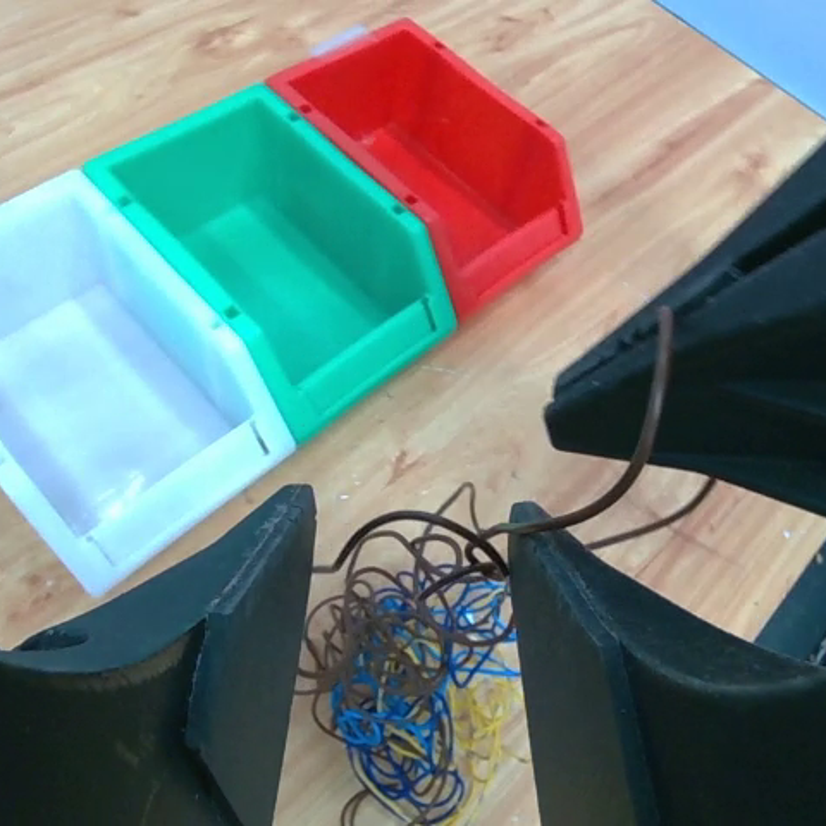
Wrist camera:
For a narrow frame that holds only half the photo, left or right, which half should go in so the white plastic bin seen at <83, 369> is excluded?
right

Sweeping your eyes across from the left edge, would the white plastic bin seen at <83, 369> be seen before or after the midpoint?
before

